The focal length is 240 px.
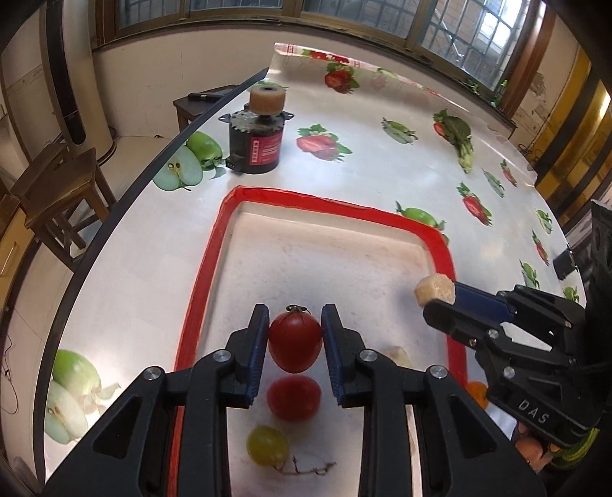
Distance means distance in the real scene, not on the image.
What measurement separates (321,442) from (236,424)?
0.194 ft

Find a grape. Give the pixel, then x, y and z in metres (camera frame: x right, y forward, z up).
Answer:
(267, 445), at (-0.015, 0.101, -0.113)

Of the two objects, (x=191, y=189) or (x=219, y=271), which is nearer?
(x=219, y=271)

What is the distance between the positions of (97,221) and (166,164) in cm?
126.8

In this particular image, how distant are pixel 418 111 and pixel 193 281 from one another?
0.558 metres

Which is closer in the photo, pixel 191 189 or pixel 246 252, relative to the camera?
pixel 246 252

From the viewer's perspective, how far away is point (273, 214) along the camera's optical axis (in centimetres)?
21.1

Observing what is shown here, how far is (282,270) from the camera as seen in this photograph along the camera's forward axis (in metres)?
0.186

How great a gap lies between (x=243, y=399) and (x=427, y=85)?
1.400 meters

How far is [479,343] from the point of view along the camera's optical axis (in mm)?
93

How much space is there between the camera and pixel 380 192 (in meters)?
0.262

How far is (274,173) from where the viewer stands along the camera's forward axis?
25.0 centimetres

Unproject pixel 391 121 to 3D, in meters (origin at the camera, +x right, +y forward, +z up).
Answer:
(0.197, 0.394, 0.261)

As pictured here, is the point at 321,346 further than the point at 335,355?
Yes

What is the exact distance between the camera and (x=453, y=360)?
0.491 feet

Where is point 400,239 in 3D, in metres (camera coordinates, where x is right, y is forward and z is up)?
(0.106, 0.218, 0.011)

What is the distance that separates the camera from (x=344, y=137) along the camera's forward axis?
1.041 ft

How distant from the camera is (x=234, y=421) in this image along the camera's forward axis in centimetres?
12.2
